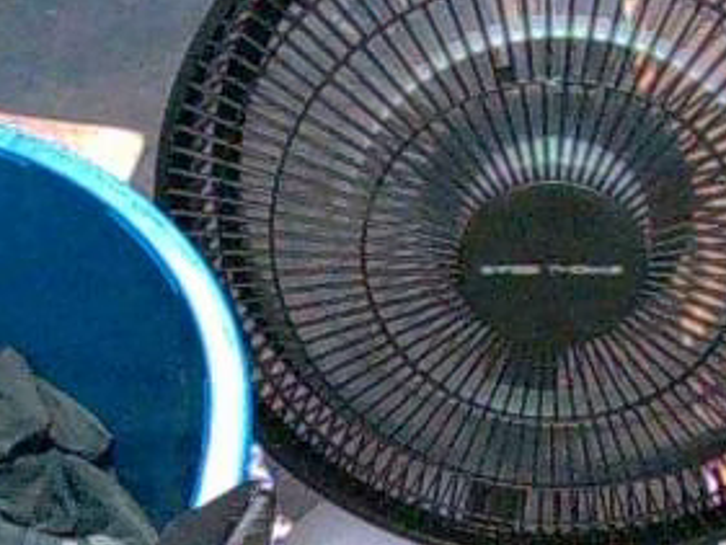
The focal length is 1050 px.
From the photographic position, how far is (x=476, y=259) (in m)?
0.44

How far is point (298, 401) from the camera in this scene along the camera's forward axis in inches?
19.17

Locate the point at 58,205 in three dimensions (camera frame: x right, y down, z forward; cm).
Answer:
(-11.3, -2.4, 40.1)

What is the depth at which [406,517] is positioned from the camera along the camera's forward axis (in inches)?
19.95

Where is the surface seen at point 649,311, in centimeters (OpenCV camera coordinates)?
(12.5, 1.7, 44.5)

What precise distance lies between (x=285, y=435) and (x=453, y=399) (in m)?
0.08

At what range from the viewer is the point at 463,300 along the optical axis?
1.486 feet

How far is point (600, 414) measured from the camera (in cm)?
47.4

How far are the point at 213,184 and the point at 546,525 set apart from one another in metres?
0.23

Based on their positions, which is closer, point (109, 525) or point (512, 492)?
point (109, 525)

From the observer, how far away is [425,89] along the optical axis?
426 millimetres

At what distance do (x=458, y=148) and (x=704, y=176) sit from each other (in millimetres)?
100

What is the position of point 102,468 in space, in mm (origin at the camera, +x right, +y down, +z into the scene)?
(-114, 87, 458)

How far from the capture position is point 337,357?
0.48 m

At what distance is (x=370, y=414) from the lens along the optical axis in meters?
0.49

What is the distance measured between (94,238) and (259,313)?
97mm

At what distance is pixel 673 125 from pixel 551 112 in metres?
0.05

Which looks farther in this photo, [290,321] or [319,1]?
[290,321]

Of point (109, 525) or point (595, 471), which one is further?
point (595, 471)

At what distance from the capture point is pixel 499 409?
1.575ft

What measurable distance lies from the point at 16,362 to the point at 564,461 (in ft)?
0.83
